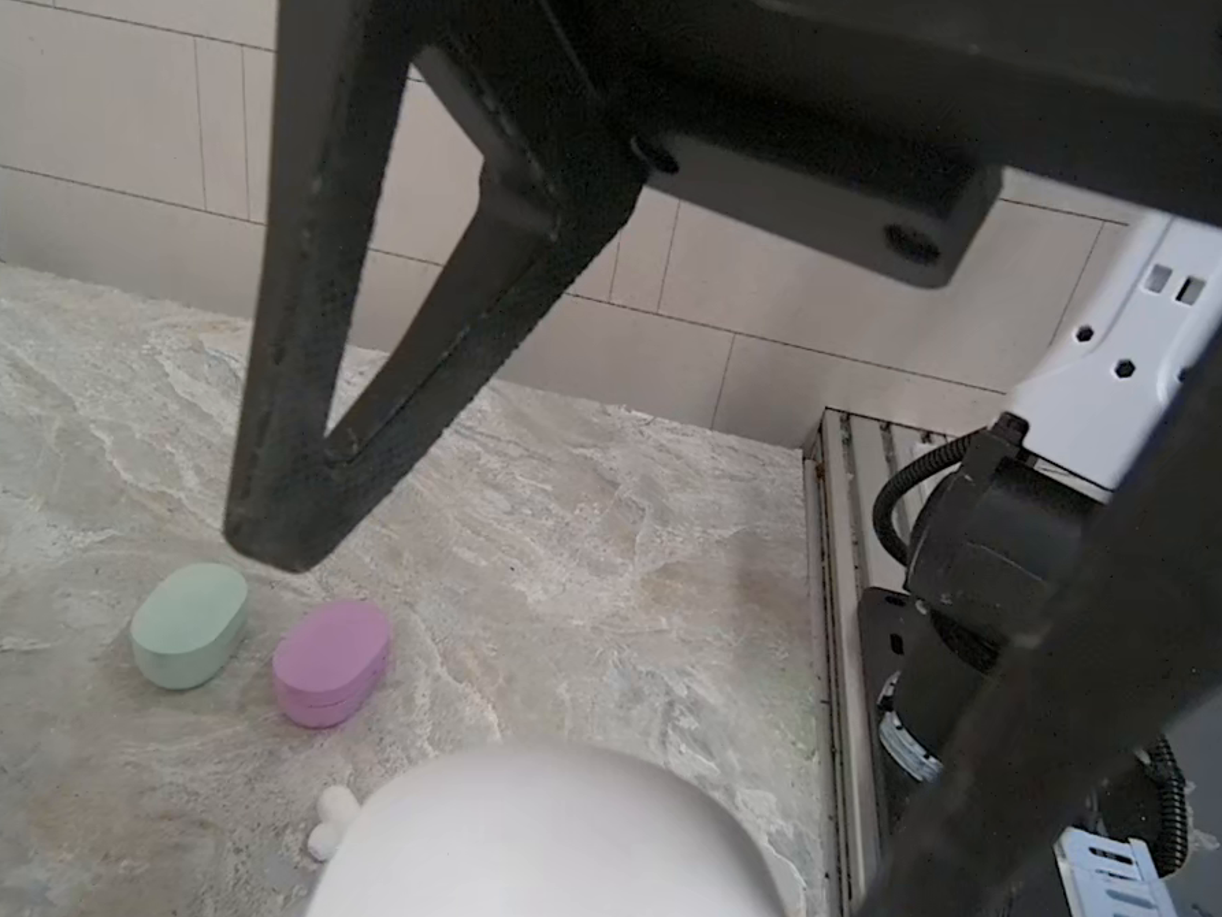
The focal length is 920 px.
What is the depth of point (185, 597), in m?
0.42
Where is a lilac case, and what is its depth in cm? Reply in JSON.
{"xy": [331, 661], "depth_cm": 39.6}
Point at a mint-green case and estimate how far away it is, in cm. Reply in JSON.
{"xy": [192, 624], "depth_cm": 40.8}
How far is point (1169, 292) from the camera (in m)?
0.31
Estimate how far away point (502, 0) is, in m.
0.12
